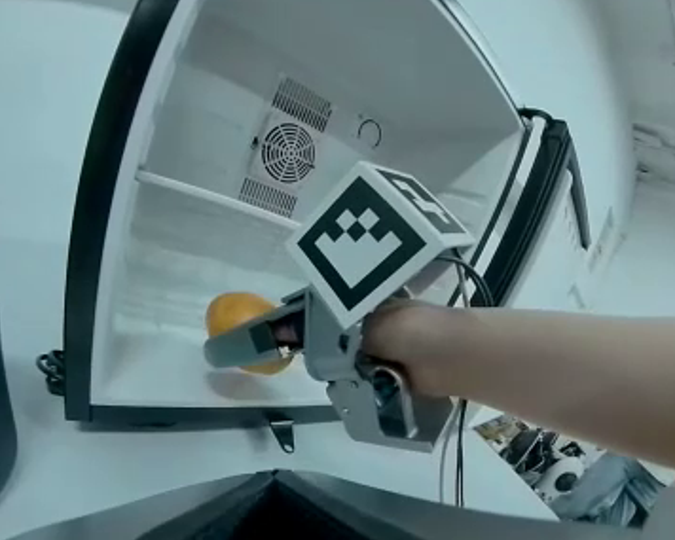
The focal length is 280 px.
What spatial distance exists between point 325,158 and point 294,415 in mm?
371

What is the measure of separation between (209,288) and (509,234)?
41.4cm

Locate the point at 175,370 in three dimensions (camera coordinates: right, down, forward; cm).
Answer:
(-15.5, 9.4, 23.4)

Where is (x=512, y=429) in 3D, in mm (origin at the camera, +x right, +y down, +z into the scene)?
(1525, 1220, 2063)

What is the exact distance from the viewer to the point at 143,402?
18.3 cm

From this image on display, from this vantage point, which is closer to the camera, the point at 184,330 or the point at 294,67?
the point at 184,330

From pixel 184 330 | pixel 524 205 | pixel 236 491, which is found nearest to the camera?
pixel 236 491

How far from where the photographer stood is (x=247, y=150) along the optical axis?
0.373 meters

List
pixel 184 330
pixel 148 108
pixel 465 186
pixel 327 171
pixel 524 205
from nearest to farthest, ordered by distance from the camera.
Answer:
pixel 148 108 → pixel 184 330 → pixel 524 205 → pixel 465 186 → pixel 327 171

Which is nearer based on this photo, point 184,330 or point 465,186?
point 184,330

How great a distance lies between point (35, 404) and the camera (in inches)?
6.13

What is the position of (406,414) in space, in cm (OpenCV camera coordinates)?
(4.6, 8.6, 16.4)

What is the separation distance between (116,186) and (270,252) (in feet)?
1.022

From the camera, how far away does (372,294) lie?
0.146 meters

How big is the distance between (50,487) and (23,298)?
33.6cm

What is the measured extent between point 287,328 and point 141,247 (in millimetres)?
270

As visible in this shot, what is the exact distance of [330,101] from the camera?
0.420 meters

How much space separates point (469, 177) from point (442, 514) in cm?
41.3

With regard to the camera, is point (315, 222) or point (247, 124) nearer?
point (315, 222)

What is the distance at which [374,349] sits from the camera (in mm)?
176

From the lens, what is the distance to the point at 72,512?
10.1 cm

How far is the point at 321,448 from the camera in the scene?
0.310 meters

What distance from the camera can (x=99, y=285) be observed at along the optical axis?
0.142m
